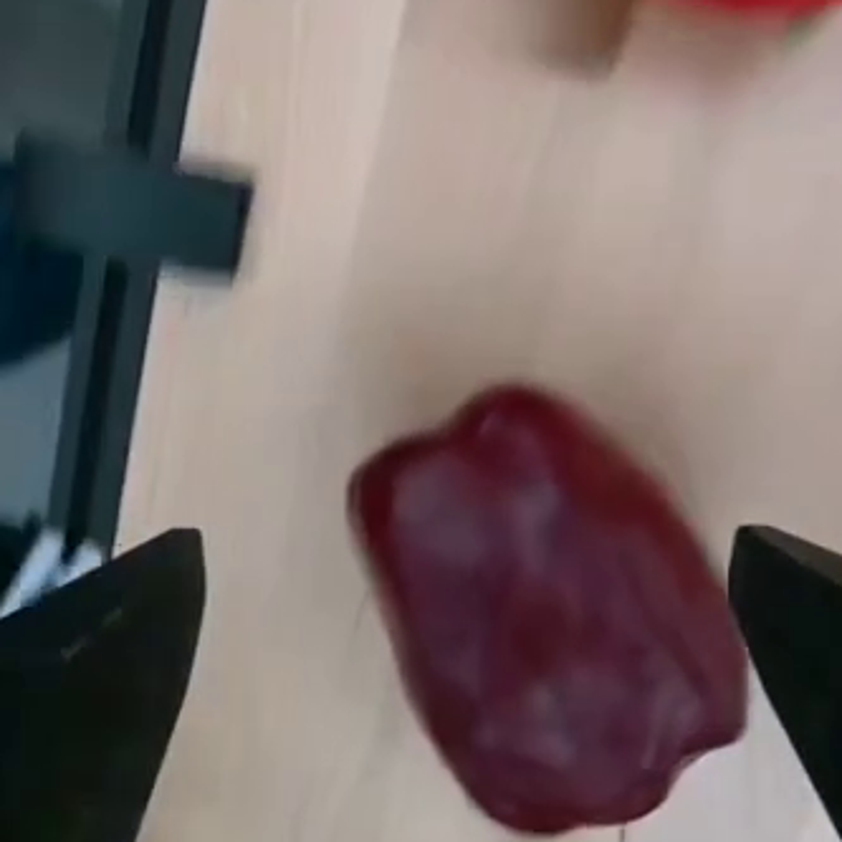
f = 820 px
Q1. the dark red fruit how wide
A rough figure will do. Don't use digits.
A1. Six centimetres.

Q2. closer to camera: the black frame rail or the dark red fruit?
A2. The dark red fruit.

